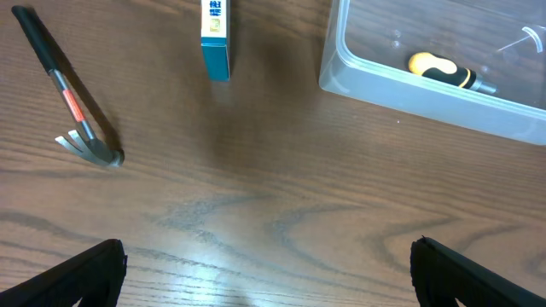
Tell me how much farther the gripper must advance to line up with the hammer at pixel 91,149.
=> Around 14.4 cm forward.
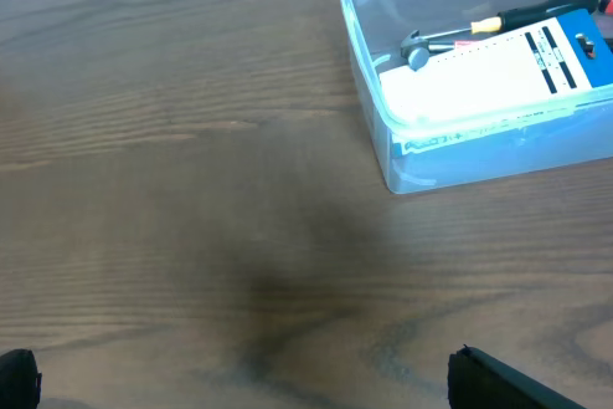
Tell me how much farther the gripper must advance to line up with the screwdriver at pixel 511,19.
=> Around 32.8 cm forward.
